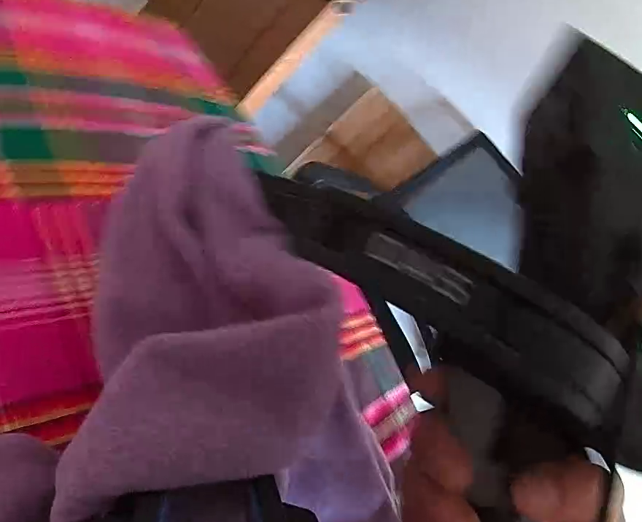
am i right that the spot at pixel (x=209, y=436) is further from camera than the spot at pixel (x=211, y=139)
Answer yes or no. no
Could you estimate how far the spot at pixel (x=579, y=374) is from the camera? The depth is 8 cm.
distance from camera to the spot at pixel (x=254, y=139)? 40 cm or so.
